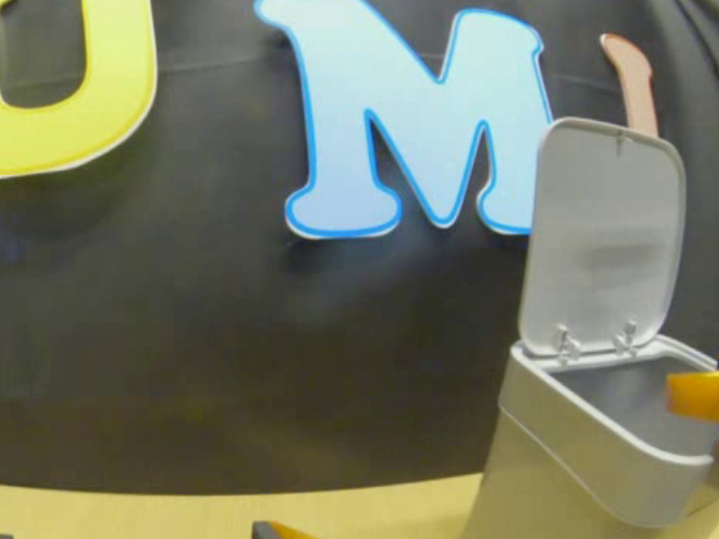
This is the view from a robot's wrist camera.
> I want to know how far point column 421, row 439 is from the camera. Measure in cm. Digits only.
60.5
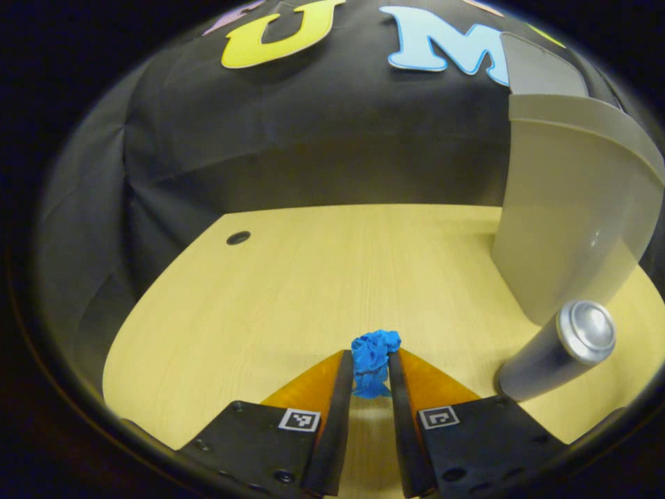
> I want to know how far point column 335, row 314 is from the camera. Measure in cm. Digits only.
26.0
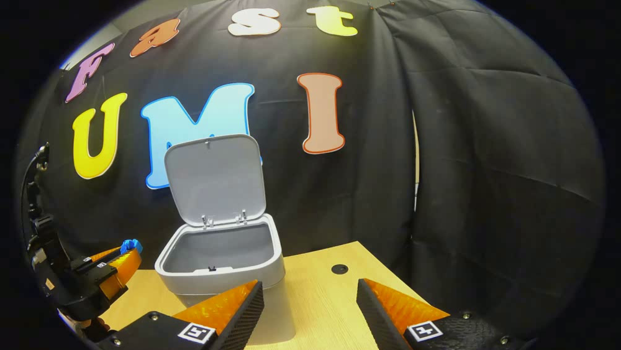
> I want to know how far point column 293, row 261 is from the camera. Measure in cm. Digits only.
63.1
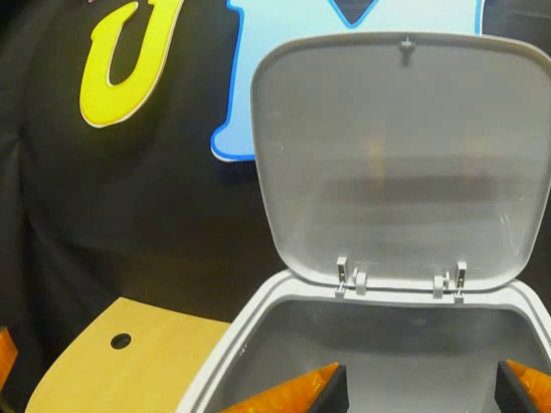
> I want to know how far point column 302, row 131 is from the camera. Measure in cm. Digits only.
19.7
